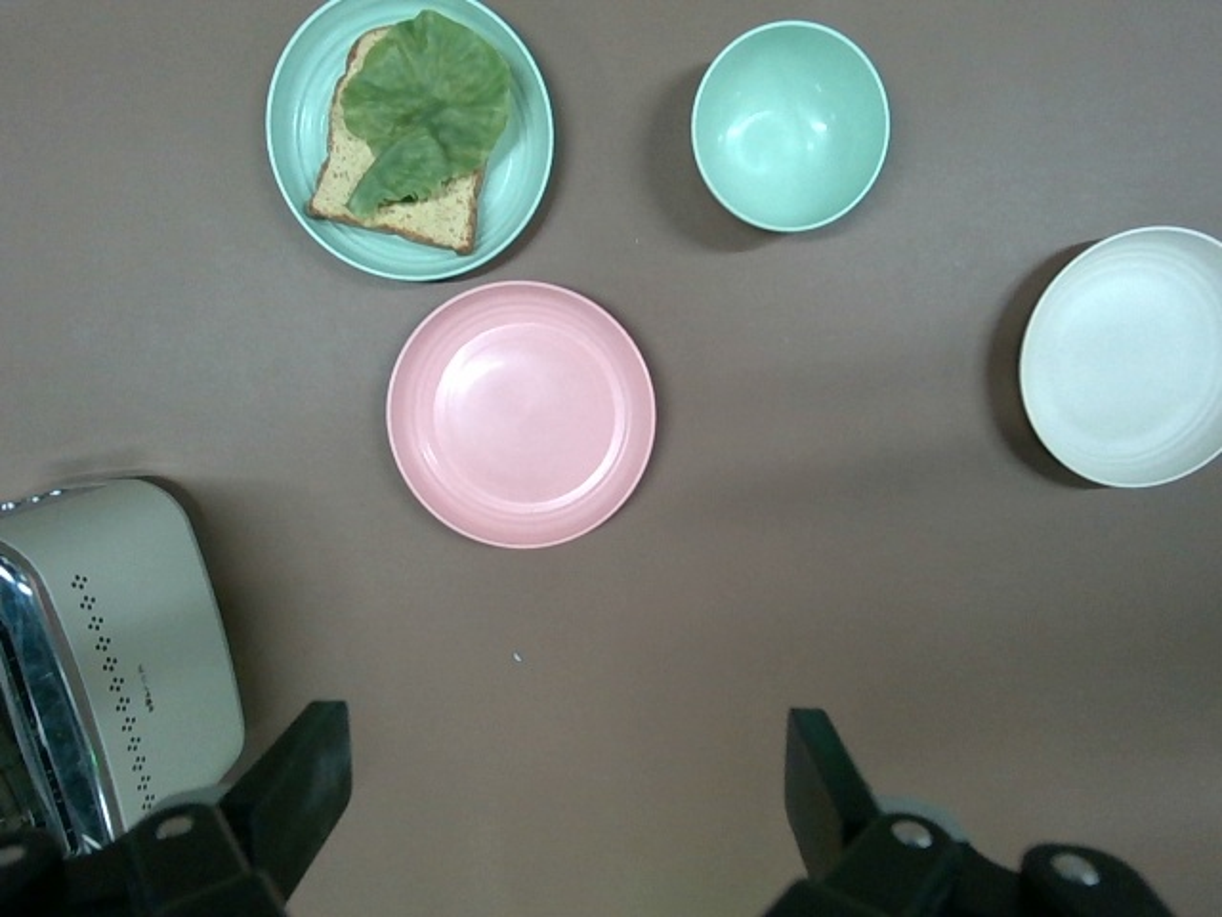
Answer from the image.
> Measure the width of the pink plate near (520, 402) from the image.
roughly 7.8 inches
